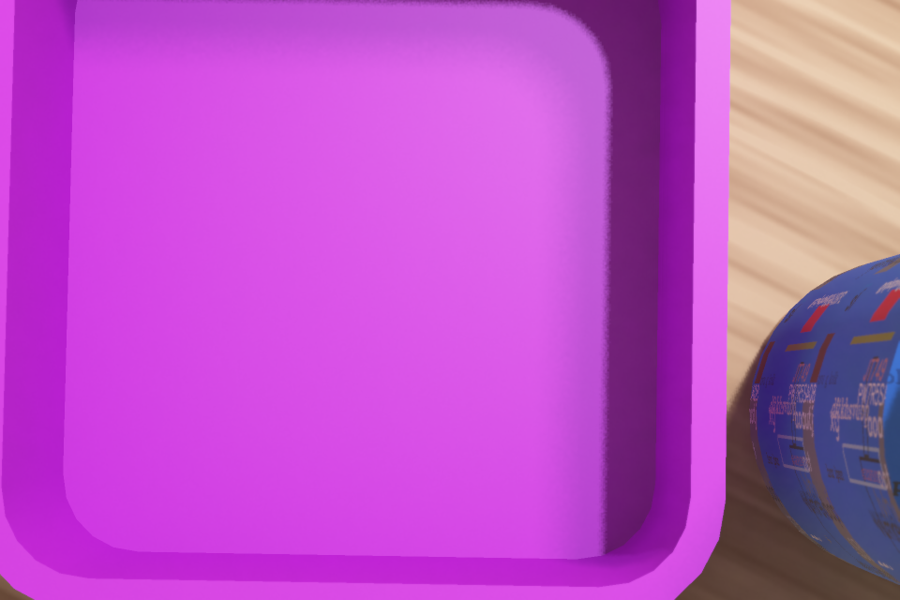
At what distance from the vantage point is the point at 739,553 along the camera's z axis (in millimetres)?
425

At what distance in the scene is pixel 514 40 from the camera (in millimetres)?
427

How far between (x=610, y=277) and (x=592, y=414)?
0.098 ft

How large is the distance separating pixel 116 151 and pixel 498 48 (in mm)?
86

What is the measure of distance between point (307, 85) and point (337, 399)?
0.069 metres

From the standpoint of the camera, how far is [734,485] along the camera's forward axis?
0.426 m

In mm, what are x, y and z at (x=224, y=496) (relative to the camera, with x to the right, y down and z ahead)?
(-49, 42, 422)

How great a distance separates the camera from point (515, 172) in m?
0.426

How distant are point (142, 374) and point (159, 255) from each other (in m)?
0.026

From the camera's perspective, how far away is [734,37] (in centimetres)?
43.0

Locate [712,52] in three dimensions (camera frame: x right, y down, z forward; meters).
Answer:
(0.049, -0.046, 0.367)

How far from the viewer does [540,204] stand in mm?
425

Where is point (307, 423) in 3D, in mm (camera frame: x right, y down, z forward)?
(-31, 27, 423)

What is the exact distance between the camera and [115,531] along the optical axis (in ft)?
1.384

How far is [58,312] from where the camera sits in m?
0.414

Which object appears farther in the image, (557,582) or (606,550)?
(606,550)

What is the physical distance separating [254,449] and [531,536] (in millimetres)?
63

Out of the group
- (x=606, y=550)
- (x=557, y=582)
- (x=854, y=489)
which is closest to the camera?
(x=854, y=489)

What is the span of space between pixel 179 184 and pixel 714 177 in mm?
123

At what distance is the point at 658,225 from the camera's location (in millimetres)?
425

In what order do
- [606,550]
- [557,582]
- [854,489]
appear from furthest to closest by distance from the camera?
[606,550] > [557,582] > [854,489]

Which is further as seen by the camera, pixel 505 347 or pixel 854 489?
pixel 505 347
